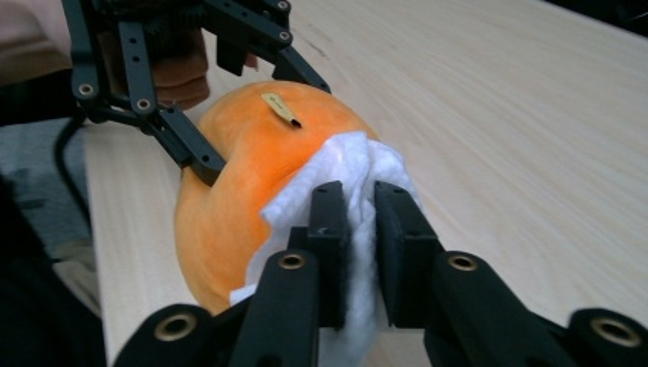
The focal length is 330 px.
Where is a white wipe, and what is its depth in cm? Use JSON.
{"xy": [353, 161], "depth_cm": 10.3}
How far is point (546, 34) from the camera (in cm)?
40.7
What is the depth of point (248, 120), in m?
0.128
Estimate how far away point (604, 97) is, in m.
0.319
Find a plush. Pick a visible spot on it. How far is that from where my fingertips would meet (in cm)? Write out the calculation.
Where the fingertips would meet: pixel (349, 202), depth: about 11.2 cm
Plush: pixel (266, 144), depth: about 11.3 cm
Forward = object depth - fingertip depth = 11.3 - 11.2 = 0.1 cm
Right of the fingertips: about -2.8 cm
Down from the fingertips: about -2.0 cm
Straight-line distance = sqrt(forward^2 + right^2 + down^2) = sqrt(0.1^2 + (-2.8)^2 + (-2.0)^2) = 3.4 cm
